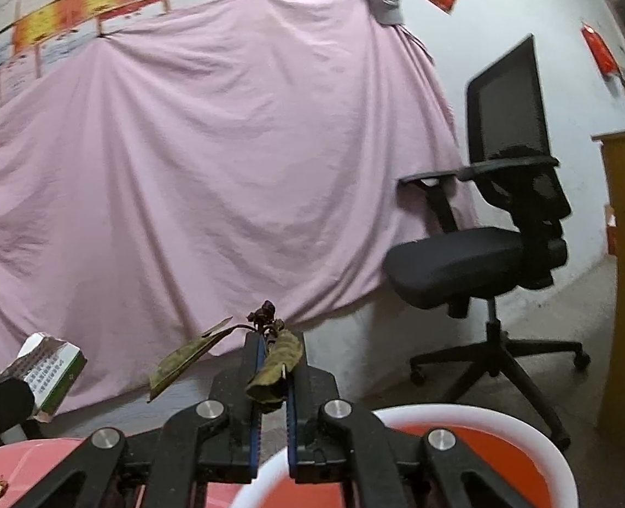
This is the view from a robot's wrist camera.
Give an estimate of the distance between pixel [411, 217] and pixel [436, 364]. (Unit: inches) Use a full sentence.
The Euclidean distance from pixel [411, 217] to pixel [436, 364] measures 21.9 inches.
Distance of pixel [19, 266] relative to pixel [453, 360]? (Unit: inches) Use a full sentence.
The distance of pixel [453, 360] from pixel [19, 266] is about 57.9 inches.
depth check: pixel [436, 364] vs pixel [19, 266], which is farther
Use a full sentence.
Between pixel [436, 364] and pixel [19, 266], the one lying at greater depth is pixel [436, 364].
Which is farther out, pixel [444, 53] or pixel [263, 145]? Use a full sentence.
Of pixel [444, 53] and pixel [263, 145], the one sitting further away is pixel [444, 53].
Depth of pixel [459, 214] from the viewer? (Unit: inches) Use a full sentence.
The image puts pixel [459, 214] at a depth of 43.0 inches.
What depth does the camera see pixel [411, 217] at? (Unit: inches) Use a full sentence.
Pixel [411, 217] has a depth from the camera of 44.1 inches.
